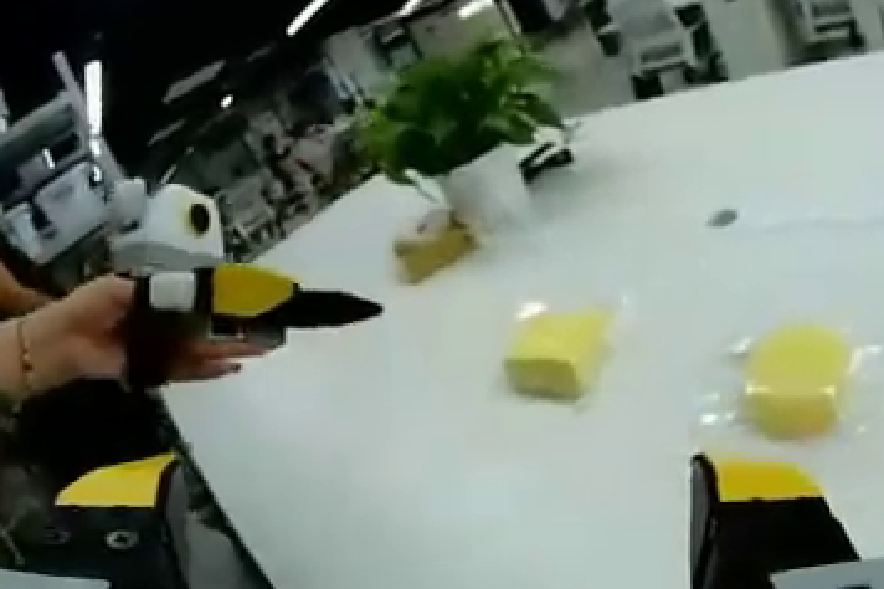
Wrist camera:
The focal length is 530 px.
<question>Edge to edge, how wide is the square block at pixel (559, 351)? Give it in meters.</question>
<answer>0.095</answer>
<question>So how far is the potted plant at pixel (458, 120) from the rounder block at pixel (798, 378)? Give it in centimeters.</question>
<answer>64.7</answer>
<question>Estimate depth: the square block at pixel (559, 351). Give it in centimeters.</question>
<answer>44.9</answer>
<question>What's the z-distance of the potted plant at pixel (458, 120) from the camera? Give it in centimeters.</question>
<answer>82.4</answer>
